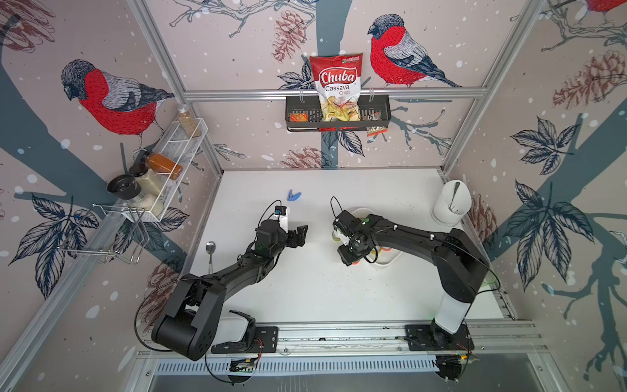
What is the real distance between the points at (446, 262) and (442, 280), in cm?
5.6
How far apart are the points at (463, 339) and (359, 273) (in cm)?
36.9
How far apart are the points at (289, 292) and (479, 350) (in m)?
0.626
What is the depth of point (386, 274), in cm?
88.3
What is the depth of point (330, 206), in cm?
74.4
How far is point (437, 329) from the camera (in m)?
0.658
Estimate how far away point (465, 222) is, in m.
1.061
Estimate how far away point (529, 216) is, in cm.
77.9
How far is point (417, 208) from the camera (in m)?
1.064
